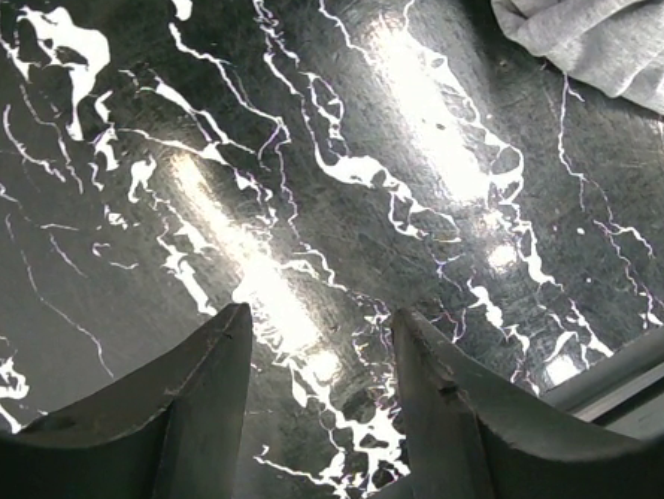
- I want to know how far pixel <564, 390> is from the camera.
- 345 mm.
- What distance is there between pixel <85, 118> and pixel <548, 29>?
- 213 mm.
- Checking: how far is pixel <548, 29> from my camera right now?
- 258 mm.
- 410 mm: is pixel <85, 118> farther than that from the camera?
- No.
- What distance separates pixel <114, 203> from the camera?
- 279 mm.
